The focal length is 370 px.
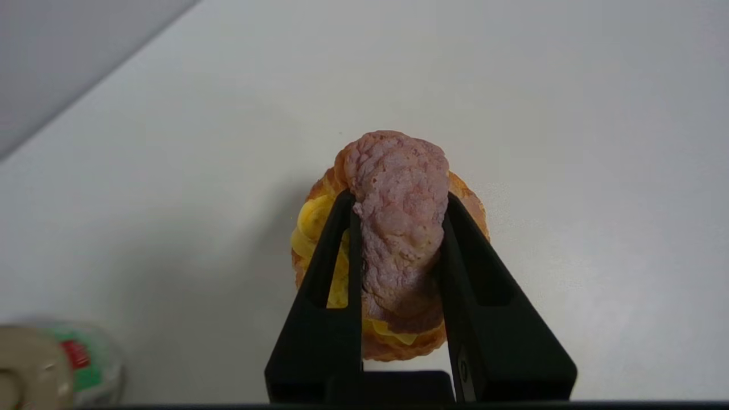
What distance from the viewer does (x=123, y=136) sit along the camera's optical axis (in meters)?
0.231

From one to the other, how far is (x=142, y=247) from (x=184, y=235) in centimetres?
2.6

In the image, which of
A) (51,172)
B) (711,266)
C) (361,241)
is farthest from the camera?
(51,172)

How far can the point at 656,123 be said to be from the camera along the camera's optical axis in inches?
8.48

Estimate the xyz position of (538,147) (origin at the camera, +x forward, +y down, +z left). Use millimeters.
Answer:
(214, -32, -104)

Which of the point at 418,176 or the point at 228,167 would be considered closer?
the point at 418,176

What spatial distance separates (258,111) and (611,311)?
23.3 centimetres

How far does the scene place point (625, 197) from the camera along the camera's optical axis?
0.679 ft

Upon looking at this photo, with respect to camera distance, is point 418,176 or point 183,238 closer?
point 418,176

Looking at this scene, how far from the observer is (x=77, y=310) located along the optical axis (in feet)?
0.684

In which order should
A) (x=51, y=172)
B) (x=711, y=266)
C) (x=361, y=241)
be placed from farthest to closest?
(x=51, y=172) > (x=711, y=266) > (x=361, y=241)

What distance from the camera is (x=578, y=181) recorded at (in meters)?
0.209

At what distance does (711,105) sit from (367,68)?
0.678ft

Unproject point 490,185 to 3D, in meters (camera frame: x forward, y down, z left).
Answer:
(0.210, -0.010, -0.074)

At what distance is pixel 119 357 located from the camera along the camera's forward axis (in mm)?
202

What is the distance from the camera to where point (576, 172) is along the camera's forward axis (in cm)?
21.0

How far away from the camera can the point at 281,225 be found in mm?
214

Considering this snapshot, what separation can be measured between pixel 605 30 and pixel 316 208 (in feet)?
0.731

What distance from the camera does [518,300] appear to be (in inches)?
3.00

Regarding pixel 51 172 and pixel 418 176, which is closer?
pixel 418 176

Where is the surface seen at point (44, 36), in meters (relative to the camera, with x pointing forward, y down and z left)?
(0.212, -0.097, 0.184)

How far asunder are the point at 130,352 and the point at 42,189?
11.6 centimetres

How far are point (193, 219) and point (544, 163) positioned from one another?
208 millimetres
